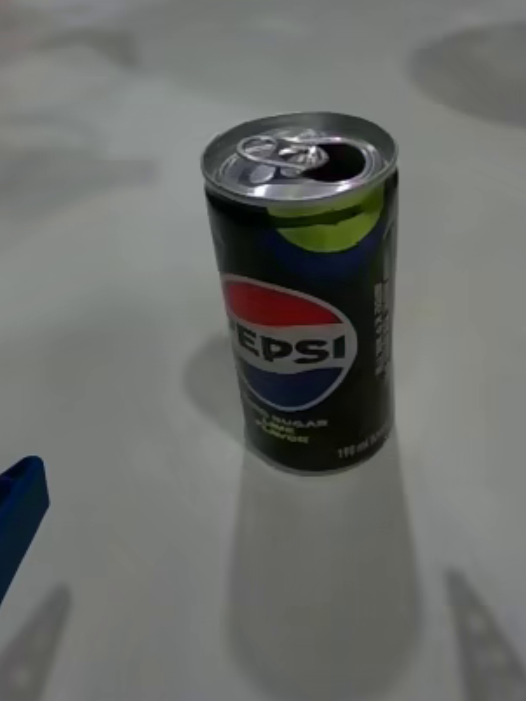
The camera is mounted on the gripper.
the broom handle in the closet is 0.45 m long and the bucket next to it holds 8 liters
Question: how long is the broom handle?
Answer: the broom handle is 0.45 m long.

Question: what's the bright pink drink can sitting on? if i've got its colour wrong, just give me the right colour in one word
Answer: black

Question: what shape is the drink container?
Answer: it's a cylinder.

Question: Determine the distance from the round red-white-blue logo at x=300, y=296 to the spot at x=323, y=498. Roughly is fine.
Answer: Around 0.07 m

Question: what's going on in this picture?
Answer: a small dark pepsi can with its top open is standing on a smooth pale surface, with a bit of something blue at the left edge.

